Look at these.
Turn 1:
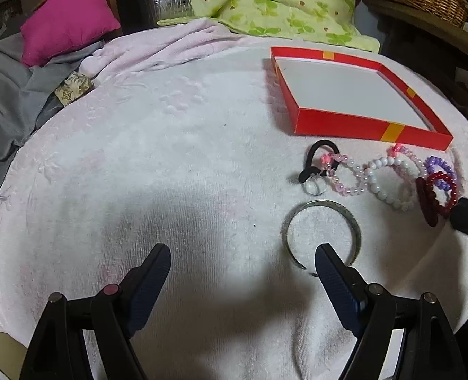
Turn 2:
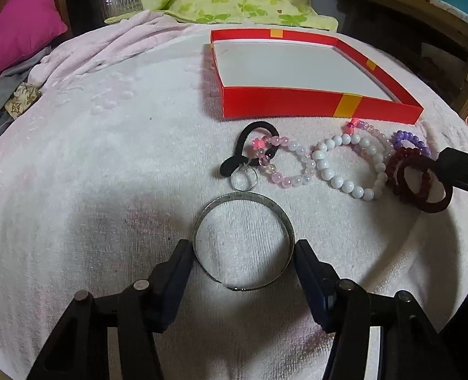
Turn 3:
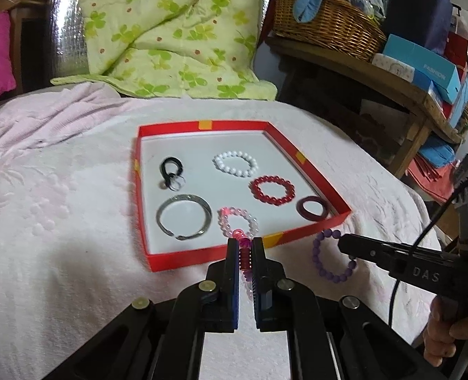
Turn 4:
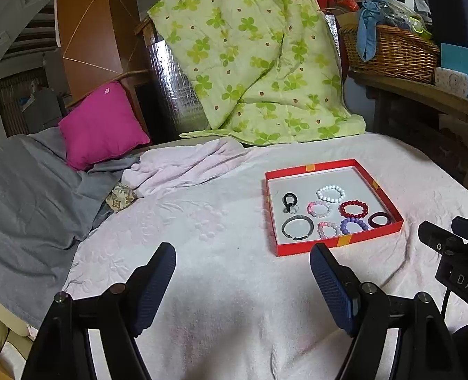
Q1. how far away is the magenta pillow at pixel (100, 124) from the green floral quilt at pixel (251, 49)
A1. 0.756 m

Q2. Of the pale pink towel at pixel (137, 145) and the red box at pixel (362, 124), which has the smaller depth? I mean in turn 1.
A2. The red box

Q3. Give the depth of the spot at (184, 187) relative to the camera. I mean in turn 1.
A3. 0.189 m

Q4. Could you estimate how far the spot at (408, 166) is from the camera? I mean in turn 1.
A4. 0.183 m

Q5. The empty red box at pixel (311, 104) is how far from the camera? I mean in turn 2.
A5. 0.175 m

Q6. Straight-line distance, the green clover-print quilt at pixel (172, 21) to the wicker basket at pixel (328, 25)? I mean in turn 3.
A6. 0.595 m

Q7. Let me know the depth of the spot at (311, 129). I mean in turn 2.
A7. 0.181 m

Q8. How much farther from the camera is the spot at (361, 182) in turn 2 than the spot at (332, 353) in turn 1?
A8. 0.047 m

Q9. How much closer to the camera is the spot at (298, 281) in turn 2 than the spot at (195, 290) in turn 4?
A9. 0.231 m

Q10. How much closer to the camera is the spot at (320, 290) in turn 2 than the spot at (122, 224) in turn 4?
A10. 0.501 m

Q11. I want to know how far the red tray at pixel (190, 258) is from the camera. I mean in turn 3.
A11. 0.190 m

